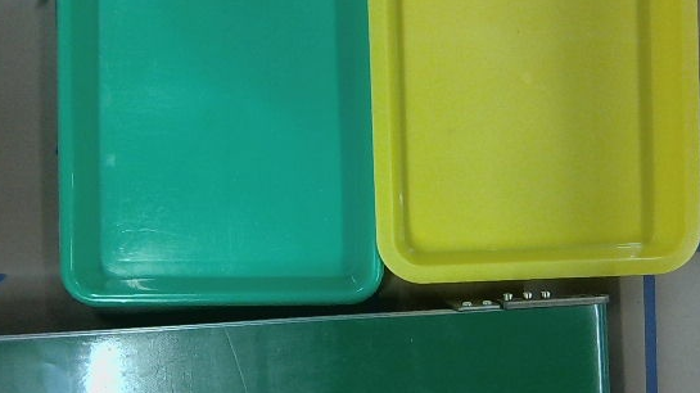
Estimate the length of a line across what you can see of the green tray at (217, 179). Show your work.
True size ≈ 24.5 cm
Edge pixels: (59, 125), (368, 122)
Size in pixels = √((368 − 59)² + (125 − 122)²) = 309 px
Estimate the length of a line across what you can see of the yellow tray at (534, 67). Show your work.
True size ≈ 26.4 cm
Edge pixels: (374, 114), (697, 104)
Size in pixels = √((697 − 374)² + (114 − 104)²) = 323 px
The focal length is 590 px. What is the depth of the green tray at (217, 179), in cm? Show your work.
Distance = focal length × true size ÷ size in pixels = 590 × 24.5 ÷ 309 = 46.8 cm
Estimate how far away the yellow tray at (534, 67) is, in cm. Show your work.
Distance = focal length × true size ÷ size in pixels = 590 × 26.4 ÷ 323 = 48.2 cm
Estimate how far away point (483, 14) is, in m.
0.499
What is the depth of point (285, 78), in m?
0.493
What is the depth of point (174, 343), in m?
0.428
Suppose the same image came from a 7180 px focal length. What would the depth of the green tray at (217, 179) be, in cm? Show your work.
Distance = focal length × true size ÷ size in pixels = 7180 × 24.5 ÷ 309 = 569.3 cm
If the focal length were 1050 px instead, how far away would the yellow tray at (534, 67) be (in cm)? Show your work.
Distance = focal length × true size ÷ size in pixels = 1050 × 26.4 ÷ 323 = 85.8 cm
